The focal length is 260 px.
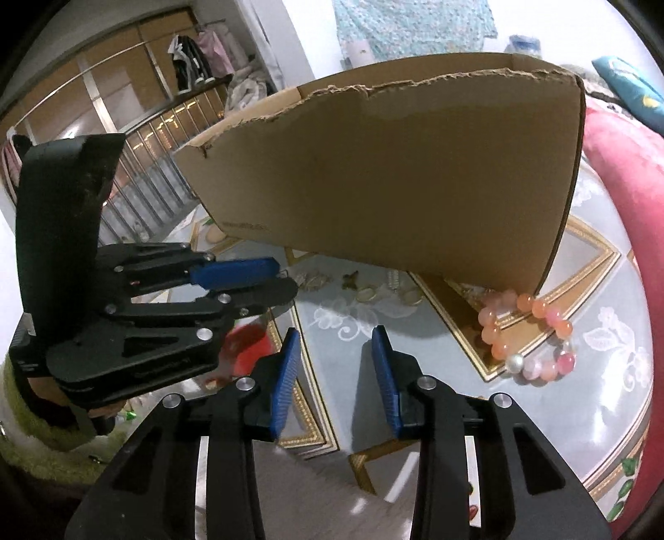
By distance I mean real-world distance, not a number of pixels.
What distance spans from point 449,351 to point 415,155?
90mm

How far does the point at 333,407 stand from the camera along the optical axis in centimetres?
11.3

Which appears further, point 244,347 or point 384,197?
point 244,347

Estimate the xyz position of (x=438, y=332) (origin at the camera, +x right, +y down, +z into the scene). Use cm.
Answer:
(5.0, 3.0, 12.1)

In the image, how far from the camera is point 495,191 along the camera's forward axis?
0.082m

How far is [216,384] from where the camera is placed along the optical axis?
0.471ft

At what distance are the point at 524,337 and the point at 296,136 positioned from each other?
0.489 ft

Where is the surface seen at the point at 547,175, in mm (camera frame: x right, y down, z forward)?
(74, -35, 63)

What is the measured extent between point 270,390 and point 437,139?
0.341ft

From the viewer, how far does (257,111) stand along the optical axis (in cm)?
25.7

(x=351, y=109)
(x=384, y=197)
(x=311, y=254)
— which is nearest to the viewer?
(x=351, y=109)

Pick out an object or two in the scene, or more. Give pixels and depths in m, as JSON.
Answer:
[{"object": "box", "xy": [394, 175], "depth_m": 0.102}]

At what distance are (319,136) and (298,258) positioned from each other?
0.354 feet

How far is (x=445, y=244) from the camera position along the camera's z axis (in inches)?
4.66

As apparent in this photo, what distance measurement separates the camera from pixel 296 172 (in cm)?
13.1

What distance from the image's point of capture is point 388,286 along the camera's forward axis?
0.151m

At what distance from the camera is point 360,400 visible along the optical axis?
11.1cm

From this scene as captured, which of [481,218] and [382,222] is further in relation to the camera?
[382,222]
